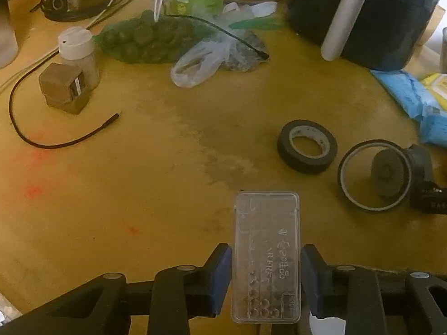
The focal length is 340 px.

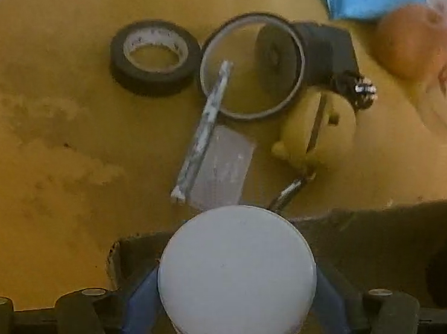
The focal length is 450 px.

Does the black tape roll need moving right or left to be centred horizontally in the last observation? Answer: right
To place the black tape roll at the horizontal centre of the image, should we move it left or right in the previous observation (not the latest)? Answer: left
